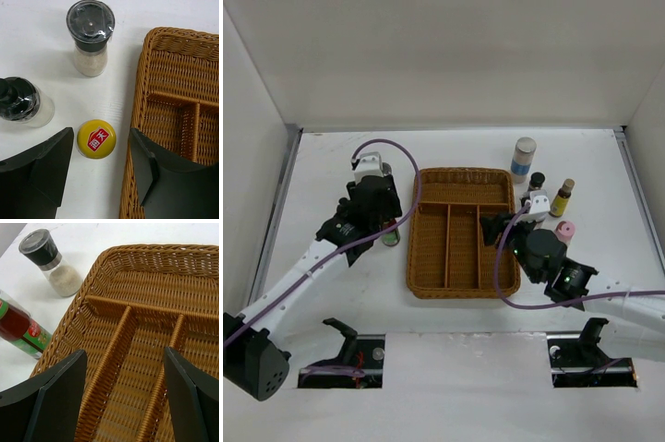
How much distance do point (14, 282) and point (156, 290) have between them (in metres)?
0.389

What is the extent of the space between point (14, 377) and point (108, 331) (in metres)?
0.198

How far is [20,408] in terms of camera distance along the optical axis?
0.221ft

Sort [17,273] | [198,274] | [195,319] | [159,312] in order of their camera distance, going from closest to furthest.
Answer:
[195,319], [159,312], [198,274], [17,273]

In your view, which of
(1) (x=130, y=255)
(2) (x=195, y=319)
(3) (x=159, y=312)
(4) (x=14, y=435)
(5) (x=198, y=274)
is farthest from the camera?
(1) (x=130, y=255)

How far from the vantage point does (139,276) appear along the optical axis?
44.5 centimetres

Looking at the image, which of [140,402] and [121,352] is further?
[121,352]

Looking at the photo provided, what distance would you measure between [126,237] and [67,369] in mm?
490

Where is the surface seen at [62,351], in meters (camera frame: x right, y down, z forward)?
(-0.076, 0.030, 0.387)

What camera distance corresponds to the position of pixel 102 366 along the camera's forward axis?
1.053 feet

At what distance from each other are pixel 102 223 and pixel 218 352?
1.511 ft

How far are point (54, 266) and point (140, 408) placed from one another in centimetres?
30.1

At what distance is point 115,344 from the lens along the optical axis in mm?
338

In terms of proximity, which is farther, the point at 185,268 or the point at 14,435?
the point at 185,268

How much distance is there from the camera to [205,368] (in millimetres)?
314

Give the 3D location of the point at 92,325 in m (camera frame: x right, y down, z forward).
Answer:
(-0.030, -0.014, 0.428)

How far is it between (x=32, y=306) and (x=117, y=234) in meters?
0.266

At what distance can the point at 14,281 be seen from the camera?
2.024 ft

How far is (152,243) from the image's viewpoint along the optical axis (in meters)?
0.493

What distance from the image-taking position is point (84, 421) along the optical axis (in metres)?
0.308

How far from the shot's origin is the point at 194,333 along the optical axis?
1.115 ft

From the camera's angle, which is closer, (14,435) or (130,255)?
(14,435)

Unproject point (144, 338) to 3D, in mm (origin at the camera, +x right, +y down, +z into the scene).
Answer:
(57, 10, 375)
